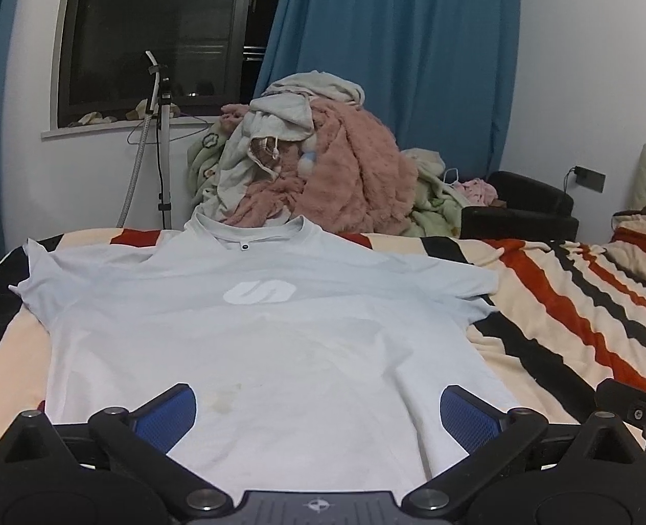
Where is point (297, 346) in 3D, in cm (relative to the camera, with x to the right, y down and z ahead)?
(-2.9, 9.4, 42.3)

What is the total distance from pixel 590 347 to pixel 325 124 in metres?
1.05

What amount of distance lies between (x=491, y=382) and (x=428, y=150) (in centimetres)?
156.7

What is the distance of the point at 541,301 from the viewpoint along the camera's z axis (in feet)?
2.14

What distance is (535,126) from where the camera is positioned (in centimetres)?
173.4

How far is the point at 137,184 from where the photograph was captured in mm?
1497

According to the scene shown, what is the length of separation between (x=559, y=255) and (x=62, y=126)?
6.819 ft

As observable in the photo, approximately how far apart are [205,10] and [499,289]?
5.828ft

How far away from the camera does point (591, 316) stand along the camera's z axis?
0.61m

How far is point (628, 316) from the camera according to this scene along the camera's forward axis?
0.63 meters

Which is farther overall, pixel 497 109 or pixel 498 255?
pixel 497 109

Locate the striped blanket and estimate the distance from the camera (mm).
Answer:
(586, 309), 638 mm

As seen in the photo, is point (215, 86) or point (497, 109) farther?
point (497, 109)

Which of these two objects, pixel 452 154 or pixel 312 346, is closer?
pixel 312 346

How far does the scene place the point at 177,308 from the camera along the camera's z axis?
47.5 centimetres

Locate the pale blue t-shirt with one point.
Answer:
[275, 345]

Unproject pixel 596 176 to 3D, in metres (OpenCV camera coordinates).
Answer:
(1.248, -0.426, 1.393)

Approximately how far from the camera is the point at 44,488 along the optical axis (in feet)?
0.15

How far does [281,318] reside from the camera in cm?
47.6
